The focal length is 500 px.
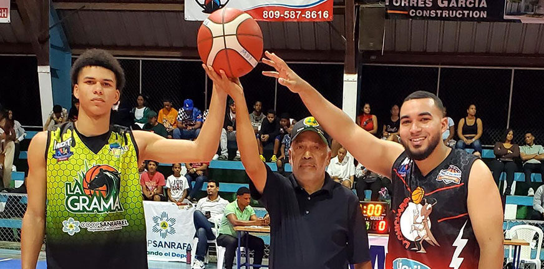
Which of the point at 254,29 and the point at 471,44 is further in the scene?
the point at 471,44

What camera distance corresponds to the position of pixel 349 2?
10922 millimetres

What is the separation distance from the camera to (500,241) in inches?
98.7

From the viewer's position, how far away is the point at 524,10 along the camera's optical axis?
1016cm

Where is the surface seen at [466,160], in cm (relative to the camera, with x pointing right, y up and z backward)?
(103, -14, -266)

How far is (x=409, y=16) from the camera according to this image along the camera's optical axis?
10492 mm

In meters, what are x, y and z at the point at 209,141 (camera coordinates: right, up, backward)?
(-0.35, -0.04, -2.82)

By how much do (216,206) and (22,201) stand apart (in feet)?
13.3

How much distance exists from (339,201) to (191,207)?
6709 millimetres

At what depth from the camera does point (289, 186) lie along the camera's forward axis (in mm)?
2824

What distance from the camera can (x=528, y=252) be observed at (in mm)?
8781

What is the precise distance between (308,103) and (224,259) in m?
6.36

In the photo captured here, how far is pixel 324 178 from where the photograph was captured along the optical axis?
2.83 m

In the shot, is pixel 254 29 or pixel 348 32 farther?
pixel 348 32

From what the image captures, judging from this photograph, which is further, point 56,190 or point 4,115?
point 4,115

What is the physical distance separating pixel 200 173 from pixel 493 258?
8.95m

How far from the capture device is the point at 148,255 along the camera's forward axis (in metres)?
9.38

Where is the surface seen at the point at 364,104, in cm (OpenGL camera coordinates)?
(259, 84, -1397)

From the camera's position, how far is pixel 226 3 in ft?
35.0

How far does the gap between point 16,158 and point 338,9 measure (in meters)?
9.11

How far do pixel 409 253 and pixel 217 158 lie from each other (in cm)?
1042
